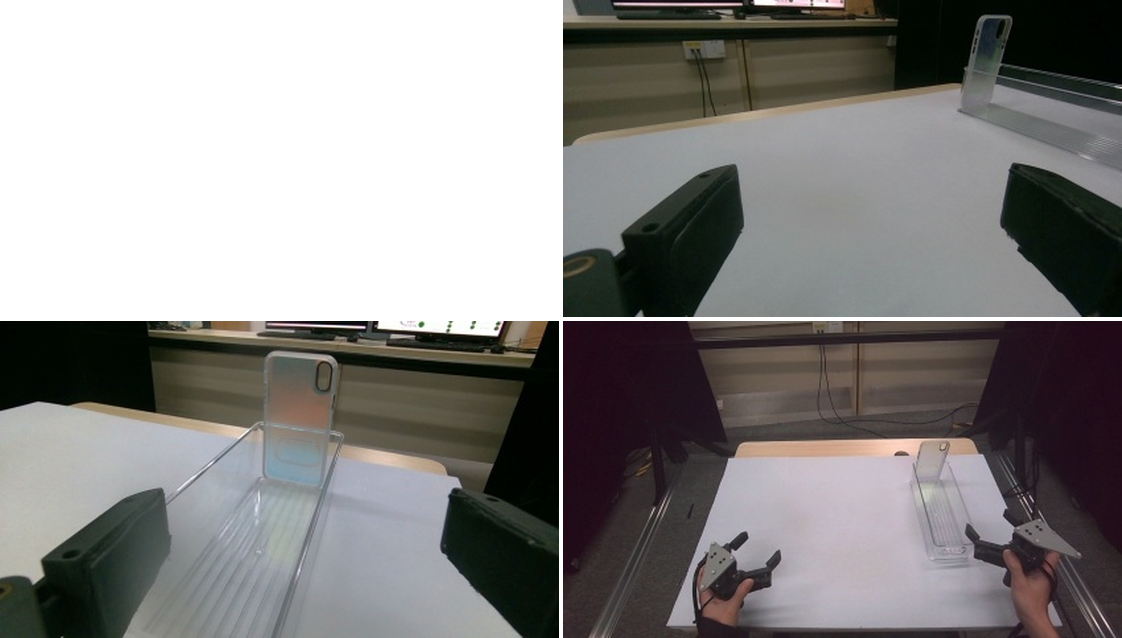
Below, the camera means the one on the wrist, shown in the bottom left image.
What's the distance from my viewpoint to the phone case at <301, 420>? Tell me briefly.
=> It's 30.9 centimetres away.
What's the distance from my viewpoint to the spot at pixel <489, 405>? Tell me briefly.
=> It's 129.2 centimetres away.
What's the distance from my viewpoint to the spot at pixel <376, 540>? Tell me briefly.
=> It's 26.9 centimetres away.
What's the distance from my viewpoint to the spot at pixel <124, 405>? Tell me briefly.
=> It's 125.8 centimetres away.
